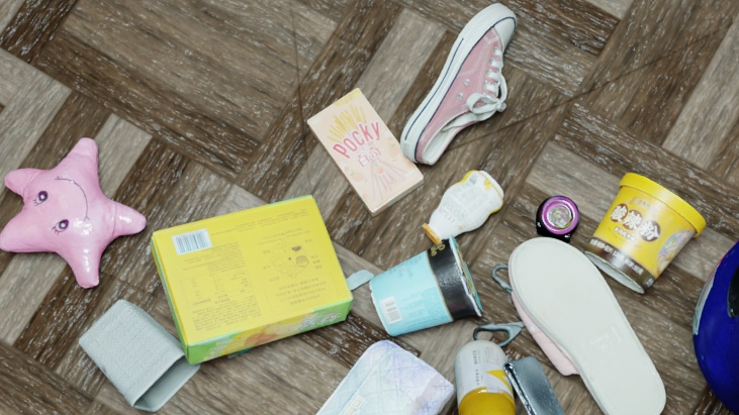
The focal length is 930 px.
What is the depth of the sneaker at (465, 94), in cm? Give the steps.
Edges: (511, 9), (419, 164)
Real size across the view ~ 23.3 cm
Apparent size = sqrt((511 - 419)**2 + (164 - 9)**2) = 180 px
Distance from the camera = focal length * real size / apparent size = 930 * 23.3 / 180 = 120.4 cm
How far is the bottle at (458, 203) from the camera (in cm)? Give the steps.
Edges: (430, 239), (495, 179)
Real size across the view ~ 11.4 cm
Apparent size = sqrt((495 - 430)**2 + (239 - 179)**2) = 88 px
Distance from the camera = focal length * real size / apparent size = 930 * 11.4 / 88 = 120.5 cm
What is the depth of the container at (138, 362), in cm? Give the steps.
Edges: (97, 318), (174, 394)
Real size across the view ~ 13.6 cm
Apparent size = sqrt((174 - 97)**2 + (394 - 318)**2) = 108 px
Distance from the camera = focal length * real size / apparent size = 930 * 13.6 / 108 = 117.1 cm
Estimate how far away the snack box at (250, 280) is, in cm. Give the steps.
Edges: (168, 301), (336, 252)
Real size across the view ~ 21.7 cm
Apparent size = sqrt((336 - 168)**2 + (301 - 252)**2) = 175 px
Distance from the camera = focal length * real size / apparent size = 930 * 21.7 / 175 = 115.3 cm
